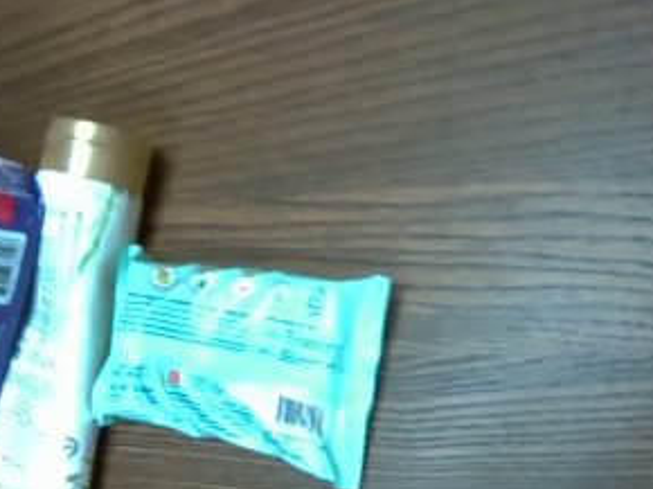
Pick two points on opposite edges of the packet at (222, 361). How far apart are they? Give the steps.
True size: about 11.8 cm
Opposite edges: (114, 344), (374, 385)
Size in the image = sqrt((374 - 114)^2 + (385 - 344)^2) = 263 px
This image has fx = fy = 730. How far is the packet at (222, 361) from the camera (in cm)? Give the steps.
Distance = focal length * true size / size in the image = 730 * 11.8 / 263 = 32.8 cm
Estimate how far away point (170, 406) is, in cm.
31.4
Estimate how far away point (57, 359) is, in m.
0.324
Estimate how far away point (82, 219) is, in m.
0.322
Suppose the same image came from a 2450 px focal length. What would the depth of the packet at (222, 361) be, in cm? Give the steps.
Distance = focal length * true size / size in the image = 2450 * 11.8 / 263 = 109.9 cm
